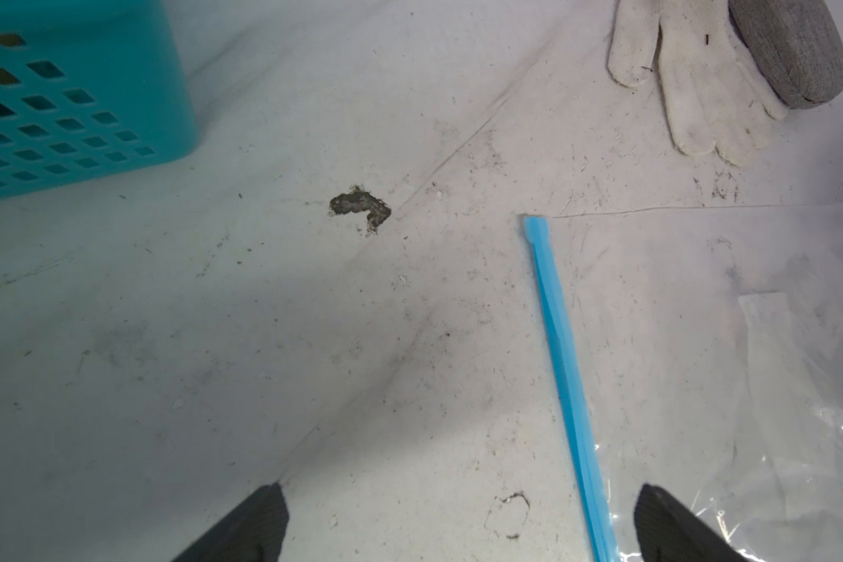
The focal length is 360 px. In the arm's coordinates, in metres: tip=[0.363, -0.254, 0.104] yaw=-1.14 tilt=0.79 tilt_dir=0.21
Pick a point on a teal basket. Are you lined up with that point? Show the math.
Teal basket: pixel (77, 92)
Spot straight below the gripper: (422, 472)
Error right in the image ≈ -0.128 m
Error up in the image ≈ 0.123 m
Image right, in the arm's axes = (cos(yaw), sin(yaw)) = (cos(-1.14), sin(-1.14)) = (0.418, -0.909)
Image up, in the arm's axes = (-sin(yaw), cos(yaw)) = (0.909, 0.418)
Move = error right · image right + error up · image up = -0.128 · (0.418, -0.909) + 0.123 · (0.909, 0.418) = (0.058, 0.168) m
Goal = tip + move = (0.363, -0.254) + (0.058, 0.168) = (0.421, -0.086) m
Length of the move = √(0.058² + 0.168²) = 0.178 m
Lined up (within 0.02 m)? 0.178 ≥ 0.02, so no
